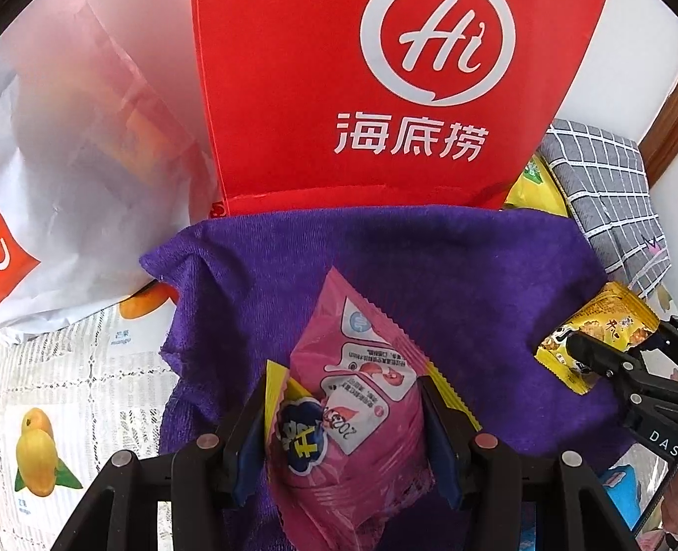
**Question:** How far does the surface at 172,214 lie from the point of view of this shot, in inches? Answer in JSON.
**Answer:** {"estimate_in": 6.6}

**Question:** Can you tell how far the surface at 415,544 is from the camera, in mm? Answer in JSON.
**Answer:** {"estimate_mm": 106}

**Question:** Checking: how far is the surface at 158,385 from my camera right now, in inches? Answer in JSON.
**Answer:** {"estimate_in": 5.8}

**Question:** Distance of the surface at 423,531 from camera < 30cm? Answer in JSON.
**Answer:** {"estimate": true}

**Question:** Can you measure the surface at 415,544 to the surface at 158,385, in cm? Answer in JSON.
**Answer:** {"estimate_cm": 16.8}

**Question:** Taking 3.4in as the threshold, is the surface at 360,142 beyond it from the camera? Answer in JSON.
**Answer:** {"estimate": true}

